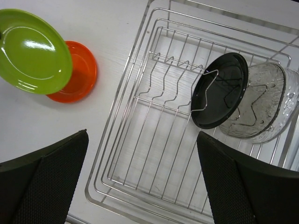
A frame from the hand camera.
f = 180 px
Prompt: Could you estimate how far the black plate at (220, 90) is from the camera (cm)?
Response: About 33.1 centimetres from the camera.

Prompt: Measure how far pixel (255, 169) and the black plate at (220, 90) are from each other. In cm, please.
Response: roughly 27.9 centimetres

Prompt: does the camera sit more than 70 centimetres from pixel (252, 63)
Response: no

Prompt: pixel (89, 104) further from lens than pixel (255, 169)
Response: yes

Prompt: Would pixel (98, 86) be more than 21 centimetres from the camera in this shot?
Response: yes

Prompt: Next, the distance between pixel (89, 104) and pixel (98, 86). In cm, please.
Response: Approximately 4.7 centimetres.

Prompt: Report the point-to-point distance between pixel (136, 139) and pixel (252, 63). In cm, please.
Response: It comes to 31.9 centimetres.

